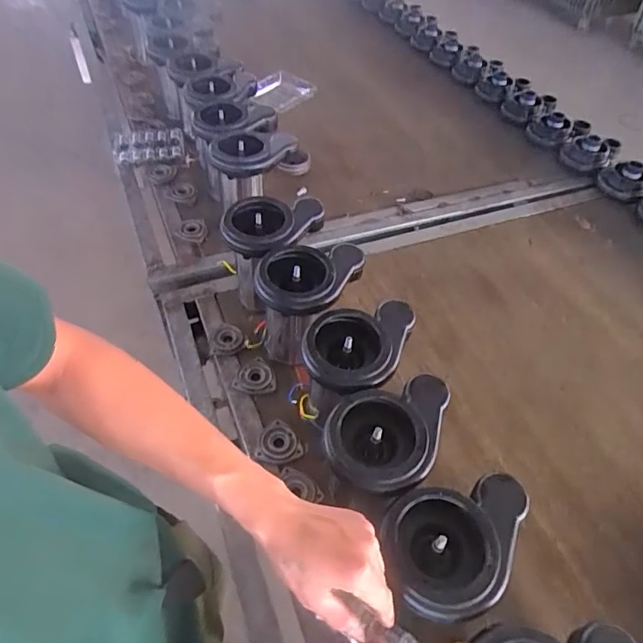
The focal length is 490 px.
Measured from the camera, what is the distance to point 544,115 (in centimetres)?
139.2

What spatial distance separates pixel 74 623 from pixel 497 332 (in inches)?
31.34

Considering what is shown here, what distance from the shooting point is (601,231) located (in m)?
1.173

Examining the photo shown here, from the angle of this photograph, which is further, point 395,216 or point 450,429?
point 395,216

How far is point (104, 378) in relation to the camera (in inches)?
17.19

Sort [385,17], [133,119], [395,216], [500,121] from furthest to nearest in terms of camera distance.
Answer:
1. [385,17]
2. [500,121]
3. [133,119]
4. [395,216]

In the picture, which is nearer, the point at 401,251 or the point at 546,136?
the point at 401,251

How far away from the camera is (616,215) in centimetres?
118.0

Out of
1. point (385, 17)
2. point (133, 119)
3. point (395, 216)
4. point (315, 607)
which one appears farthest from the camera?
point (385, 17)

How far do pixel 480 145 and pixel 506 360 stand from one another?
753mm

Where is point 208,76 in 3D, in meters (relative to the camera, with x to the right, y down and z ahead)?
(-0.252, -0.547, 1.094)

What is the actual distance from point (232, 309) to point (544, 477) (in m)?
0.596

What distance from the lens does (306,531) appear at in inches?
16.45

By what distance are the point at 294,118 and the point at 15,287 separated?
127.6 centimetres

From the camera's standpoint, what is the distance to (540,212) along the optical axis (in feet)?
3.829

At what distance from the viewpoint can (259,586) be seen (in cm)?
59.8

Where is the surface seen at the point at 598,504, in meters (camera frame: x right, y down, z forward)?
(0.406, 0.269, 0.719)

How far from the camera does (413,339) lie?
0.891 meters

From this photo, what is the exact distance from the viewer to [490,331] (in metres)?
0.918

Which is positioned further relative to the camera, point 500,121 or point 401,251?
point 500,121

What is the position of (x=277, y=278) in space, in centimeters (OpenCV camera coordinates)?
(-6.6, -6.5, 73.1)

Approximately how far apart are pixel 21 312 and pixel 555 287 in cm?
94.7

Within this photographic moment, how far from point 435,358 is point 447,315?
0.113 m
